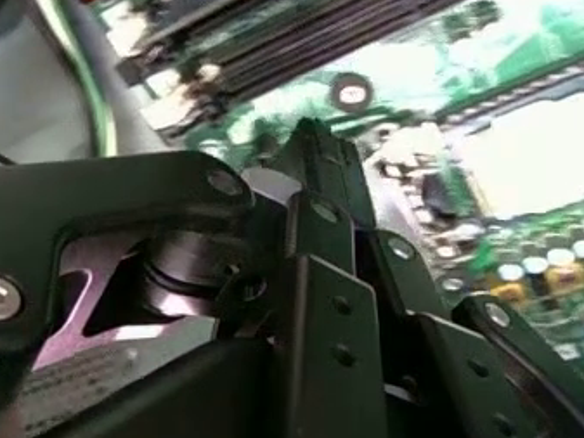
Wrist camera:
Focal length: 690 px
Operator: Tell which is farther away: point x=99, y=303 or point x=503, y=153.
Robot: point x=503, y=153
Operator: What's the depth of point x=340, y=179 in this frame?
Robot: 0.148 metres
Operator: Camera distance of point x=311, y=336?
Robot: 0.083 metres
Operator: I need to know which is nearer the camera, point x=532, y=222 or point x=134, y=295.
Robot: point x=134, y=295
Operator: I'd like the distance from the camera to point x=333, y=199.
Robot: 0.138 metres
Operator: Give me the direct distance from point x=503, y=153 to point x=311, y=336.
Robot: 0.120 metres
